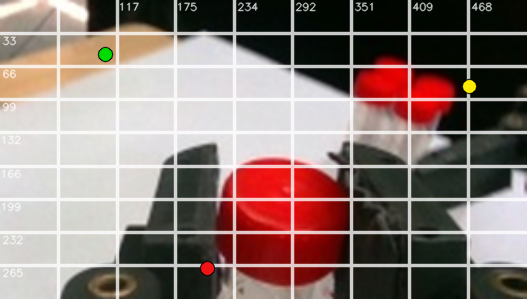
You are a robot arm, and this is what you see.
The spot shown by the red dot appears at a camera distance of seven centimetres.
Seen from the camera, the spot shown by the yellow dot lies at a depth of one hundred seventeen centimetres.
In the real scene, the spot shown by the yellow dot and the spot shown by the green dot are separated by eighty centimetres, point to point.
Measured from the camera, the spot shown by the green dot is sixty-one centimetres away.
